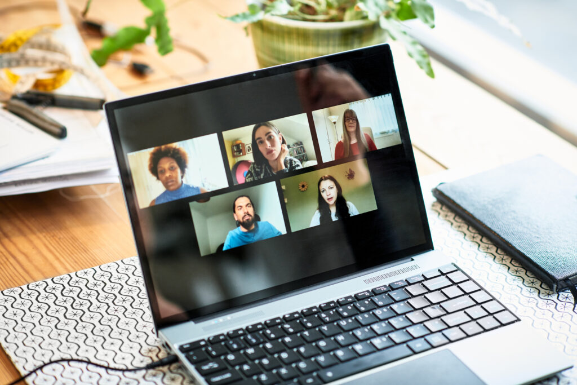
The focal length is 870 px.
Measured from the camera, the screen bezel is 0.806m away.
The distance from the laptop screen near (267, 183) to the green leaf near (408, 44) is 0.296m.
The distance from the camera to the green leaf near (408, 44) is 0.994m.
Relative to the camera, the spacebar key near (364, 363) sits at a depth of 0.732m.
